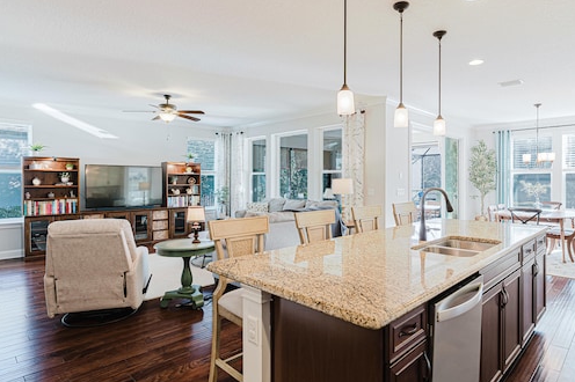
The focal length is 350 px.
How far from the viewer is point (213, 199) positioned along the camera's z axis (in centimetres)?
904

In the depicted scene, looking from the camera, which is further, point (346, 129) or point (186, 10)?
point (346, 129)

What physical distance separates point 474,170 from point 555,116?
74.8 inches

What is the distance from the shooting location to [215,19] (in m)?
2.96

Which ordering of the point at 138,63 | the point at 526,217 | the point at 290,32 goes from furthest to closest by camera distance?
the point at 526,217
the point at 138,63
the point at 290,32

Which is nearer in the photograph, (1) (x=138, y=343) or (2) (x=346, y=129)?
(1) (x=138, y=343)

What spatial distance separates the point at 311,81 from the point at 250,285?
3811 mm

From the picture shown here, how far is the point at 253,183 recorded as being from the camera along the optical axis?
871 cm

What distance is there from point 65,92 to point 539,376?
671 cm

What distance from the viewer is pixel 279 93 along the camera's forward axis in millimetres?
5520

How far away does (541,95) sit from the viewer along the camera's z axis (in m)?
5.18

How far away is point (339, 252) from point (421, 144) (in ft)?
24.4

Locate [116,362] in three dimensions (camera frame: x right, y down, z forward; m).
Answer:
(-1.24, 1.26, 2.65)

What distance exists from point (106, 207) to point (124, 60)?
4.05 m

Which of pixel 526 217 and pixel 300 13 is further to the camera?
pixel 526 217

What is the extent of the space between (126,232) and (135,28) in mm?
1831

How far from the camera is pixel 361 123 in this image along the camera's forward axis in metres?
5.95

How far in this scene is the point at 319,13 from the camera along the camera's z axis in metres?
2.77

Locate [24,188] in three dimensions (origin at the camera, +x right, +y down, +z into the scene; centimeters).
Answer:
(-449, -5, 635)

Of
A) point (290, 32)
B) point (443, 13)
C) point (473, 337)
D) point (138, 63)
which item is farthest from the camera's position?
point (138, 63)

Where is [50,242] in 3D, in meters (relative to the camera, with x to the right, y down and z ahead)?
(-2.01, 0.44, 3.13)

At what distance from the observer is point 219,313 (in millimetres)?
2247

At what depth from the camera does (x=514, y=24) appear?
2.85m
